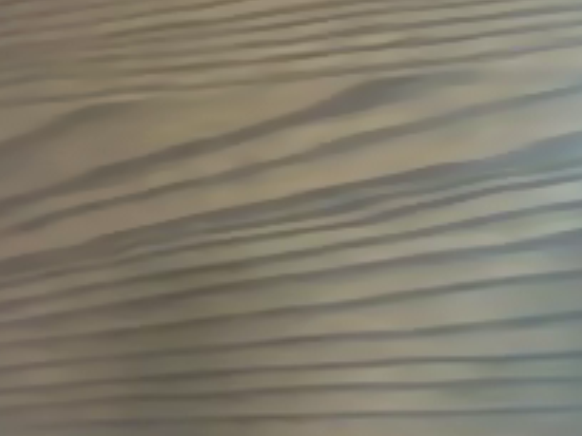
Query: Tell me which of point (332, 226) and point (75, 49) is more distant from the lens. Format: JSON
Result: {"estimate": "point (75, 49)"}
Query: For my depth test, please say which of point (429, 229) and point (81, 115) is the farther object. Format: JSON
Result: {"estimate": "point (81, 115)"}
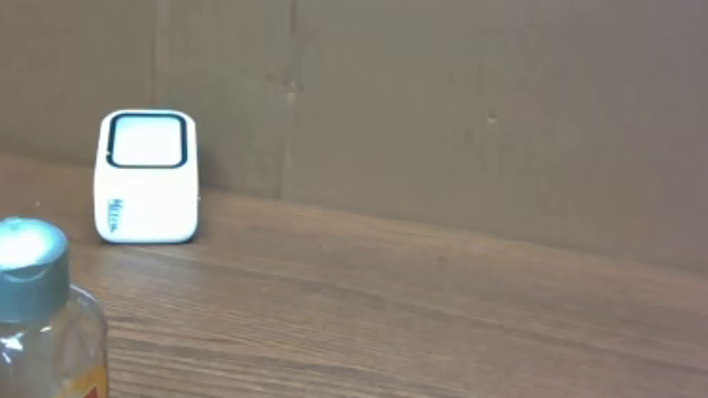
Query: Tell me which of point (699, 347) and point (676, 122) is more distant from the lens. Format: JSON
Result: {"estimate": "point (676, 122)"}
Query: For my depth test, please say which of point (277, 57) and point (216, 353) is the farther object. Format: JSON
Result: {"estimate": "point (277, 57)"}
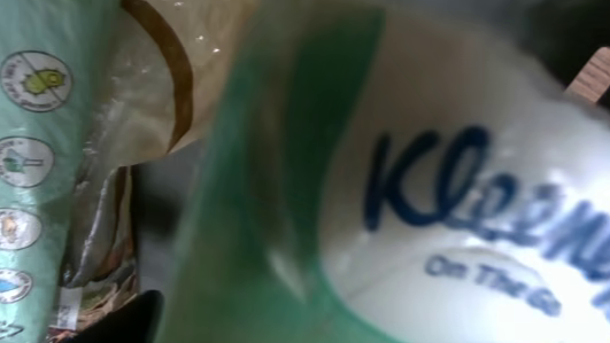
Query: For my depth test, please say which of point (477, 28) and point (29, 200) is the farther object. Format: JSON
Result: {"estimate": "point (477, 28)"}
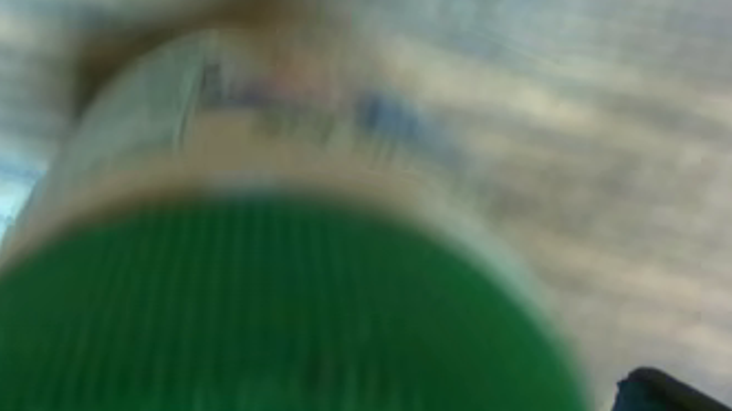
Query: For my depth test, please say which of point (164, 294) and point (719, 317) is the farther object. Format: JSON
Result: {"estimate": "point (719, 317)"}
